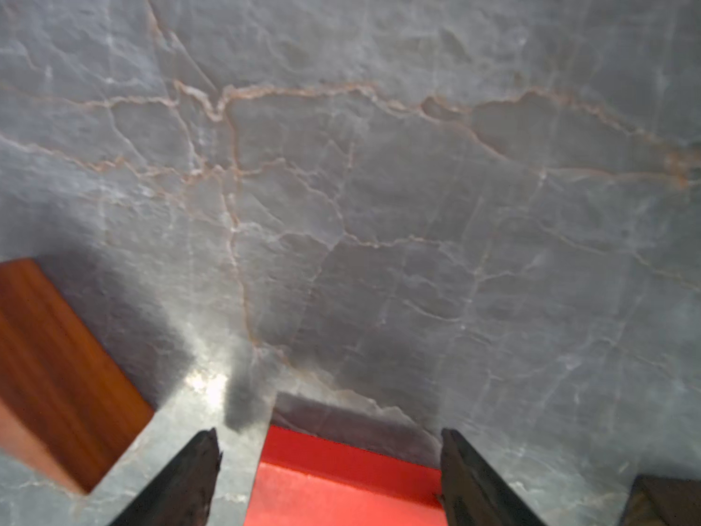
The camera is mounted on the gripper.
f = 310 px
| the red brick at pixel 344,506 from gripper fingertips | 1.4 cm |
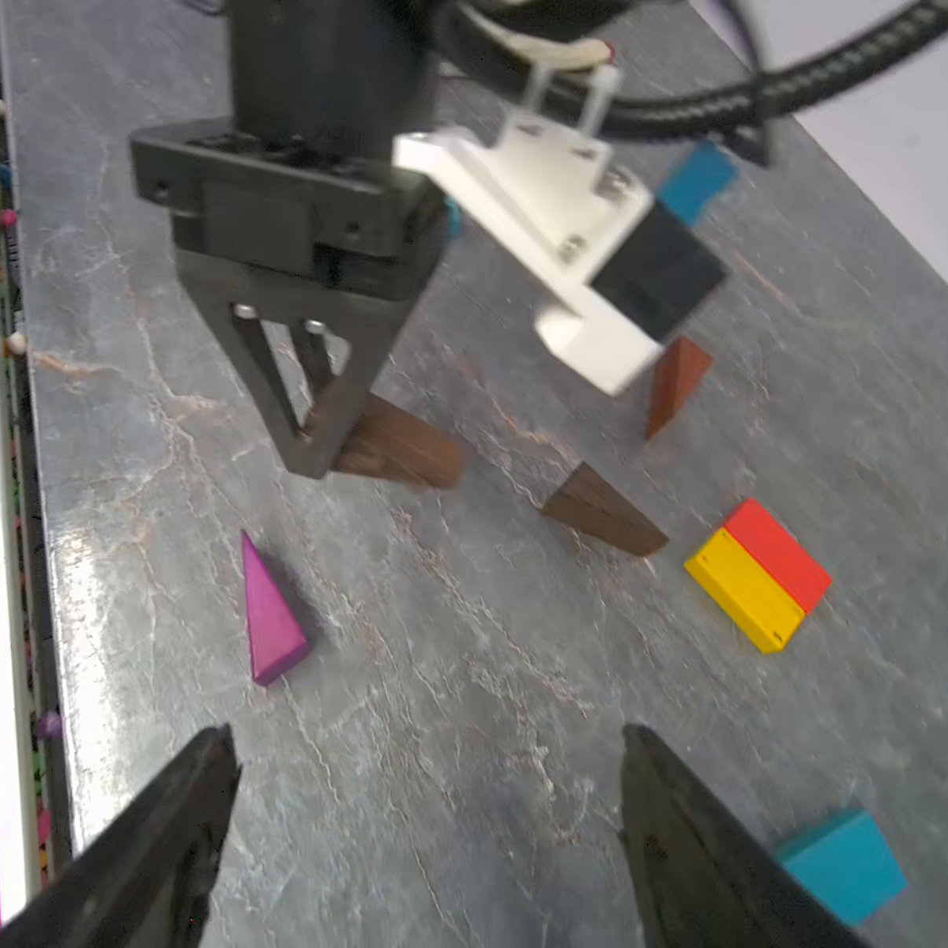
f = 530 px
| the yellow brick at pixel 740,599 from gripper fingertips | 26.3 cm |
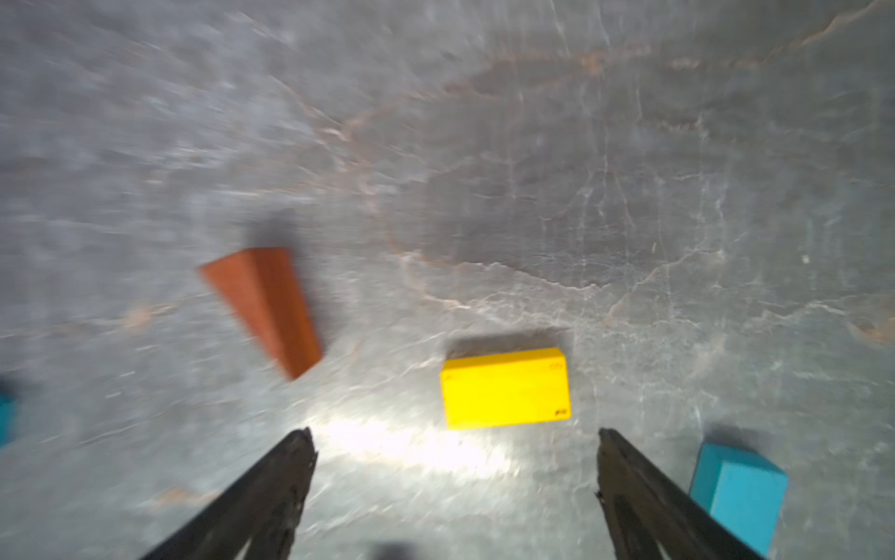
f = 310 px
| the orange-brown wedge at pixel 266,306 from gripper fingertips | 10.1 cm |
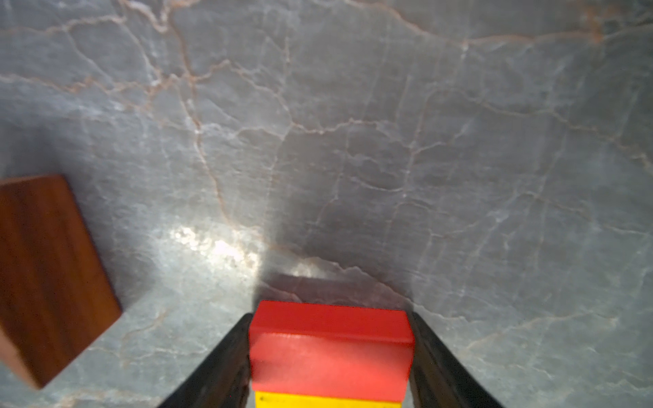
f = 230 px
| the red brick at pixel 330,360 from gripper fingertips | 1.4 cm |
